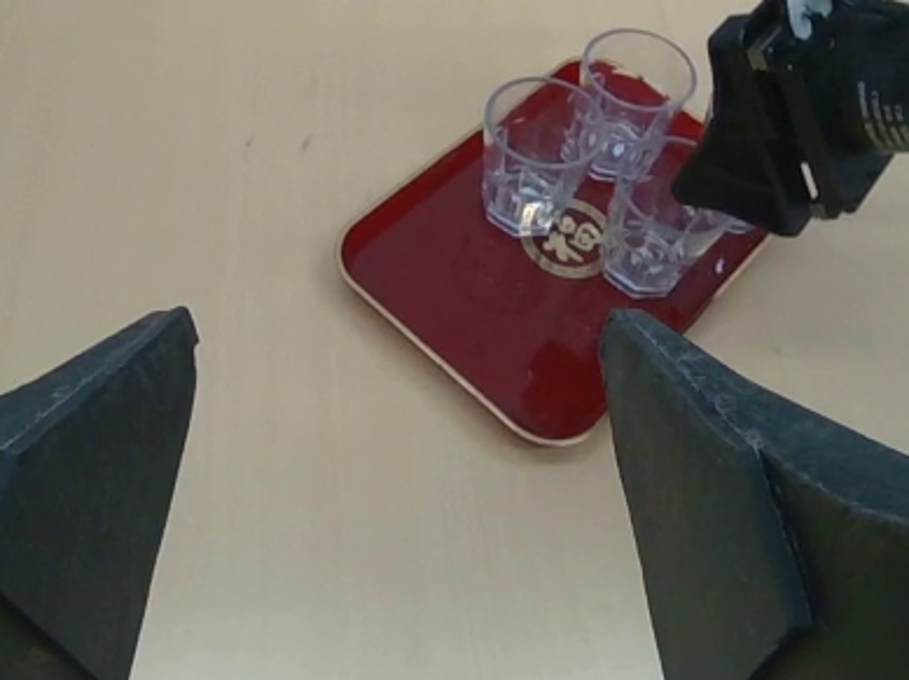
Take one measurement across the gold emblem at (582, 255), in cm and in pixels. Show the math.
True size ≈ 3.7 cm
Endpoints: (556, 223), (597, 274)
Size in the image = √((597 - 556)² + (274 - 223)²) = 65 px
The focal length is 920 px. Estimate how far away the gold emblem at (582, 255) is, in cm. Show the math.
Depth = focal length · true size / size in the image = 920 · 3.7 / 65 = 52.4 cm
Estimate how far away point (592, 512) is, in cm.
42.5
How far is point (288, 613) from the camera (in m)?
0.39
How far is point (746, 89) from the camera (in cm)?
37.2
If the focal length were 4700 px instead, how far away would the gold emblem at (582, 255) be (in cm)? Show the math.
Depth = focal length · true size / size in the image = 4700 · 3.7 / 65 = 267.5 cm
